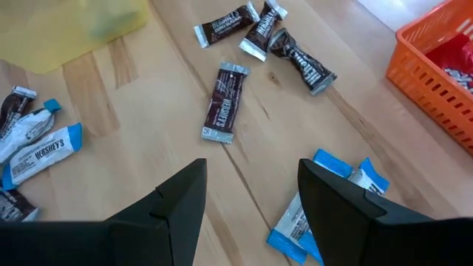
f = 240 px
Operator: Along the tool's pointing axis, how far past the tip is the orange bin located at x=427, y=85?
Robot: 0.110 m
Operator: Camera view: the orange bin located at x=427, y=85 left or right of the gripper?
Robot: Right
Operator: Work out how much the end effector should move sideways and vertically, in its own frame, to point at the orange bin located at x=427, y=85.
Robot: 0.155 m to the right; 0.022 m up
